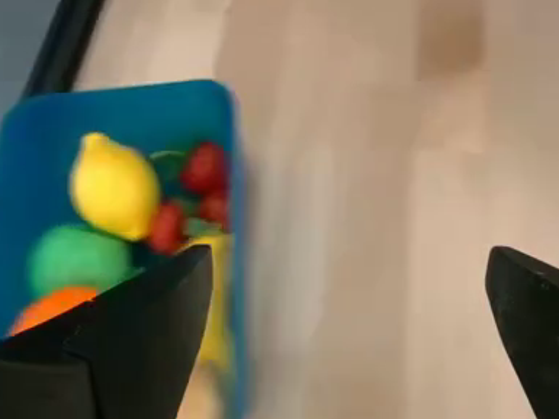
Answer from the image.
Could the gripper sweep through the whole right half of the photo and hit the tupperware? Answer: No
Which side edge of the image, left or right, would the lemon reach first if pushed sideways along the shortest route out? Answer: Left
